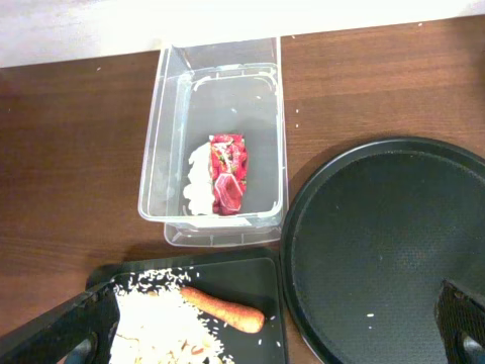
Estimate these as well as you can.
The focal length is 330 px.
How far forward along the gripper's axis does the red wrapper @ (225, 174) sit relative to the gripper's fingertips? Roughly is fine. 39cm.
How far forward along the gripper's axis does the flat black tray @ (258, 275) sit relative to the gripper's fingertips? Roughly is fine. 29cm.
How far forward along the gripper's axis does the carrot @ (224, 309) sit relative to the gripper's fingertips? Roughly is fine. 25cm.
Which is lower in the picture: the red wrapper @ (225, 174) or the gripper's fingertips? The gripper's fingertips.
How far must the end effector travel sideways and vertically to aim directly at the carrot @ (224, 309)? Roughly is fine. Left: 7cm, down: 27cm.
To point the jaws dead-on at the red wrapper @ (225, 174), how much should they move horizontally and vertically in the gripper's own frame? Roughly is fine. Left: 8cm, down: 14cm.
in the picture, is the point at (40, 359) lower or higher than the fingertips Lower.
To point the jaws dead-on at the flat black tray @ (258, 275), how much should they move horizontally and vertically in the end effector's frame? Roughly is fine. Left: 3cm, down: 25cm.
